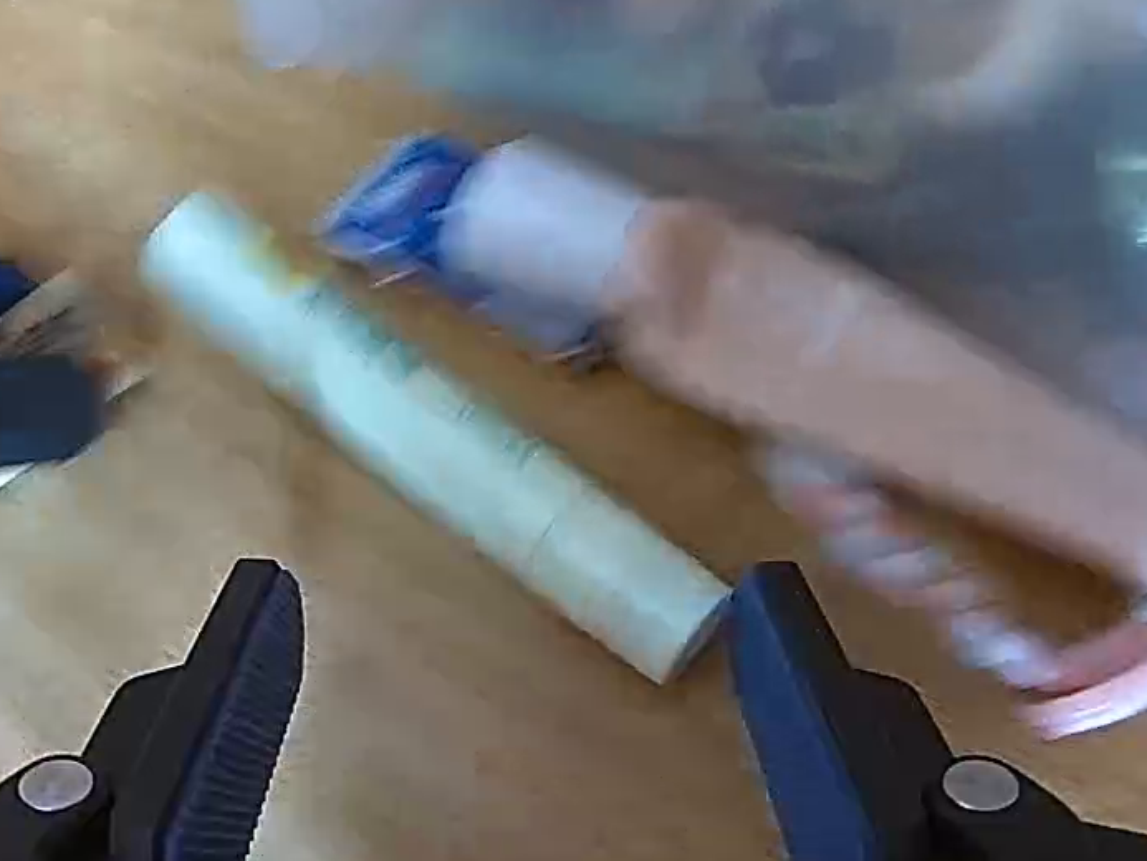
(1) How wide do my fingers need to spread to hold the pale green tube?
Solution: 1.7 cm, roughly.
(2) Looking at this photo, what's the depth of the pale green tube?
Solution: 13.3 cm from the camera.
